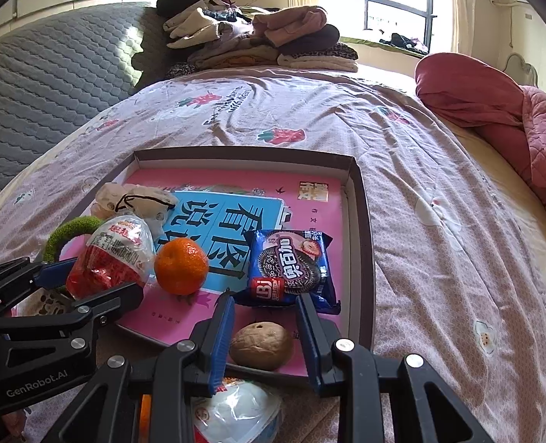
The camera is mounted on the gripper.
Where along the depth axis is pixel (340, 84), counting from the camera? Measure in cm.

59.3 cm, roughly.

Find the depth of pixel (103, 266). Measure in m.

Maybe 0.118 m.

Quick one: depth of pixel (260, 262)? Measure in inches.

About 5.8 in.

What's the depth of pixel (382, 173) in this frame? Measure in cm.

Roughly 27.7 cm.

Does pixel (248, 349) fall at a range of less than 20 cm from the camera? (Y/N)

Y

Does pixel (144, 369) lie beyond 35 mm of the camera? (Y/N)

Y

